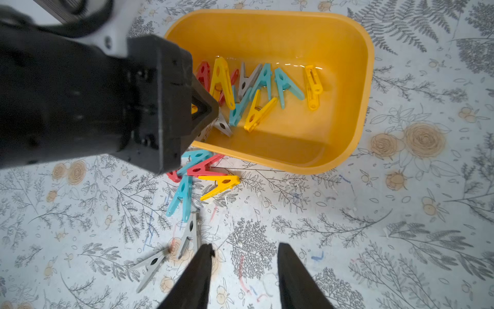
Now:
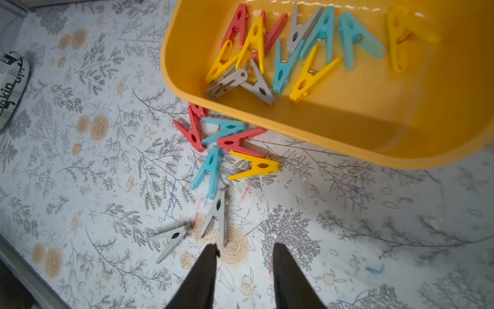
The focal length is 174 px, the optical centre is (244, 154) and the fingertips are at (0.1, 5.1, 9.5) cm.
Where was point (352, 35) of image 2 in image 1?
[282, 84]
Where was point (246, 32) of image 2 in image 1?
[208, 81]
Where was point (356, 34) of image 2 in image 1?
[285, 84]
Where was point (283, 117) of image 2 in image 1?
[239, 144]
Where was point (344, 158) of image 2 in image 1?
[286, 173]
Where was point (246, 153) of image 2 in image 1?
[211, 175]
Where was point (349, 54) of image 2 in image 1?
[281, 97]
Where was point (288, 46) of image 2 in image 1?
[238, 92]
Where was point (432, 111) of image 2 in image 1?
[336, 134]
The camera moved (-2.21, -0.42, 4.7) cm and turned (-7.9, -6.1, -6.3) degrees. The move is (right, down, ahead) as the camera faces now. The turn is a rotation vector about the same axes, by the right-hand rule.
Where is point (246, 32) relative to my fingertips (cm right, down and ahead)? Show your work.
In image 1: (208, 81)
Lens distortion: small, but non-square pixels can throw off triangulation
Depth: about 20.9 cm
Right of the camera: about 0.3 cm
Down from the camera: about -13.8 cm
From the fingertips = (right, down, depth) - fingertips = (0.3, -13.8, 20.9) - (0.1, 5.1, 9.5) = (0.2, -18.9, 11.4) cm
Would the fingertips close on that exact spot? no
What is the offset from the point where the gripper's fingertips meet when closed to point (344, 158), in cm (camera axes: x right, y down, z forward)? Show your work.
In image 1: (286, 173)
Lens distortion: small
Corrected for the turn = (286, 173) rotated by (7.9, 6.1, 6.3) degrees = (305, 155)
Shift in x = 305 - 344 = -39 px
Pixels from centre = 305 - 244 = 61 px
Depth = (focal length * move right - pixels from centre * move ahead) / shift = (174 * (-2.21) - 61 * 4.7) / (-39) = (-384.54 - 286.7) / (-39) = -671.24 / (-39) = 17.2 cm
Right of the camera = (x - centre x) * depth / focal length = (344 - 244) * 17.2 / 174 = 9.9 cm
Down from the camera = (y - centre y) * depth / focal length = (158 - 154) * 17.2 / 174 = 0.4 cm
From the fingertips = (right, down, depth) - fingertips = (9.9, 0.4, 17.2) - (0.1, 5.1, 9.5) = (9.8, -4.7, 7.7) cm
Would the fingertips close on that exact spot? no
